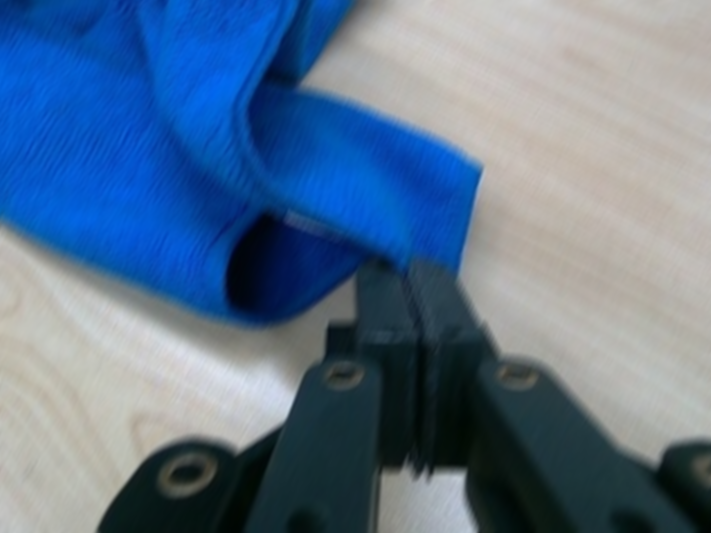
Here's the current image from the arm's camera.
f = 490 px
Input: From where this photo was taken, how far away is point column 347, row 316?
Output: 5.6 in
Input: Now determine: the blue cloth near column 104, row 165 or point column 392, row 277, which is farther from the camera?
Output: the blue cloth near column 104, row 165
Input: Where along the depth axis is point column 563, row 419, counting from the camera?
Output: 2.4 in
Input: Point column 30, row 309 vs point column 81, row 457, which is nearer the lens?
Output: point column 81, row 457
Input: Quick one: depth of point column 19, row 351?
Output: 5.4 in
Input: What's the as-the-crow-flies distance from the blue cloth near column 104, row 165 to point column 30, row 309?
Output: 2.0 in
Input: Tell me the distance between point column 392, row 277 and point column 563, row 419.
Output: 2.0 in
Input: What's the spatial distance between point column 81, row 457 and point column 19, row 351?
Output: 1.5 in
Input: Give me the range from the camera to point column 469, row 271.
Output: 6.1 in
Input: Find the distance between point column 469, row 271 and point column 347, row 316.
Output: 1.7 in
